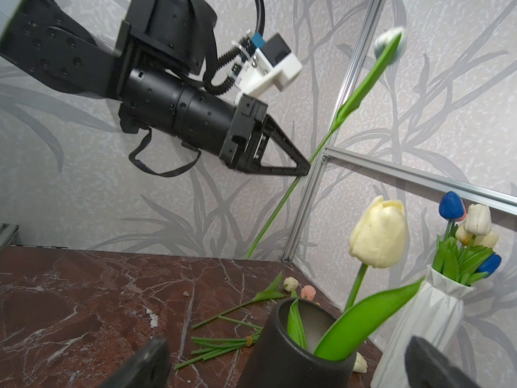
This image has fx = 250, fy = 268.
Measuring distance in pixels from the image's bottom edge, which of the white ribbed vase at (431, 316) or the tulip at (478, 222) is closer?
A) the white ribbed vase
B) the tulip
A

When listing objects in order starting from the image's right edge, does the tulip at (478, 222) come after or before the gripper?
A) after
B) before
B

